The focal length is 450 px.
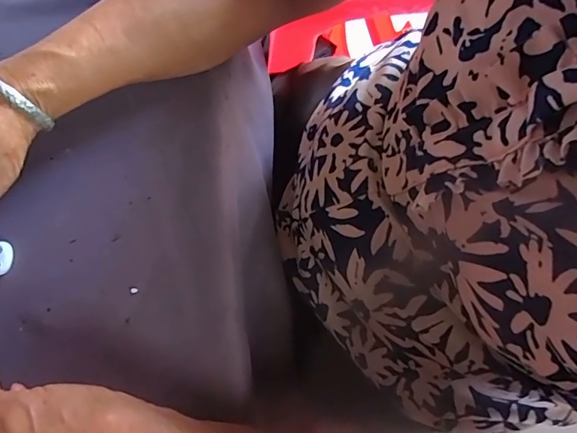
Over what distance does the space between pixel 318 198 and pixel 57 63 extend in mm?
192

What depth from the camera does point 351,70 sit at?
0.387 m

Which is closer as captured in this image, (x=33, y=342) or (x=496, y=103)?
(x=496, y=103)

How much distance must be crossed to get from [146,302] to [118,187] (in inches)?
3.32

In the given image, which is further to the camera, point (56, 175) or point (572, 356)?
point (56, 175)

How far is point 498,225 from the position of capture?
0.696 feet

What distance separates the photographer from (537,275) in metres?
0.203

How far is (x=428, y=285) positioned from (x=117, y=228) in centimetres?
21.0

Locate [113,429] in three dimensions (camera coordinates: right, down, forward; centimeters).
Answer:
(-8.6, 10.4, 21.7)

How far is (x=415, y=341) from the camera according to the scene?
0.312 meters

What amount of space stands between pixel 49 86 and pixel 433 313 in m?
0.280

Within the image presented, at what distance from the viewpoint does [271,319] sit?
37.7 centimetres

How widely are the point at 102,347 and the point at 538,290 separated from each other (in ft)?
0.806

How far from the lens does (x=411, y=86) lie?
0.963 feet

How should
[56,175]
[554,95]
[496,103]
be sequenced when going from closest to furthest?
1. [554,95]
2. [496,103]
3. [56,175]

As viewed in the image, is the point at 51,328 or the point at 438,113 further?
the point at 51,328

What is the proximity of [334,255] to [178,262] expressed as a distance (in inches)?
4.32

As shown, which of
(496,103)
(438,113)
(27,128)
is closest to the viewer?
(496,103)

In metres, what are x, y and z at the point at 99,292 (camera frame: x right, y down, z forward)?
(-0.126, 0.050, 0.292)

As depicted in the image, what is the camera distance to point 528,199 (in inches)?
7.80

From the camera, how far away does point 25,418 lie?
0.212 m

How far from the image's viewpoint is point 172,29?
0.296 m

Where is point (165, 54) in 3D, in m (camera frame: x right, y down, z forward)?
(-0.085, -0.111, 0.303)
